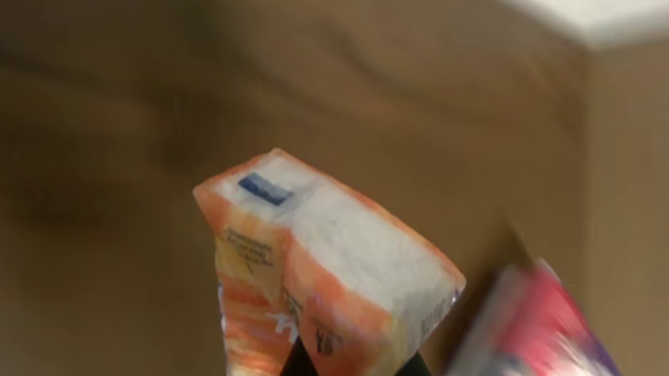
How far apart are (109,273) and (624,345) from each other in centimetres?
52.5

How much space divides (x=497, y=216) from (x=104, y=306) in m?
0.300

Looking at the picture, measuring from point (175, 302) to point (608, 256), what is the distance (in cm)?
47.6

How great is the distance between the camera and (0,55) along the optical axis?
0.475ft

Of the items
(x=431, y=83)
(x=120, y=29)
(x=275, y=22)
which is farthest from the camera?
(x=431, y=83)

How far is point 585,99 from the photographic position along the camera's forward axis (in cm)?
49.8

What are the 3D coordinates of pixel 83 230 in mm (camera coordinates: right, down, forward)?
(-90, 15, 160)

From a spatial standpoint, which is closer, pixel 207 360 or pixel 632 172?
pixel 207 360

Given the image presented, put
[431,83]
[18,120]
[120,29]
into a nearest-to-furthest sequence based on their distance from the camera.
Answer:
[18,120] < [120,29] < [431,83]

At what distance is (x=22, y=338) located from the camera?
0.148m

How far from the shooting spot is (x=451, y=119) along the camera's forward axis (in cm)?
32.0

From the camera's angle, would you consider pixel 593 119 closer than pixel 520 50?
No

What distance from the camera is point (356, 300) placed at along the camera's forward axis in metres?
0.065

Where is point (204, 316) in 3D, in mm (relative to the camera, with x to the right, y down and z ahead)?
(-56, 55, 192)

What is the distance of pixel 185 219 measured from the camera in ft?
0.611

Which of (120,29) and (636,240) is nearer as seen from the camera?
(120,29)

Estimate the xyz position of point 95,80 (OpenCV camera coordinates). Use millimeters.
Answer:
(-86, -39, 164)

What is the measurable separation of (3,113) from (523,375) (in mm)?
296

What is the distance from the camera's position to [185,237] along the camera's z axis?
0.186 metres

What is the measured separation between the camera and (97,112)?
0.164m

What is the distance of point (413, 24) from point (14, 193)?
0.236 meters

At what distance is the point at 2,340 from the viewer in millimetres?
144

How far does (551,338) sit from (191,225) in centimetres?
24.5
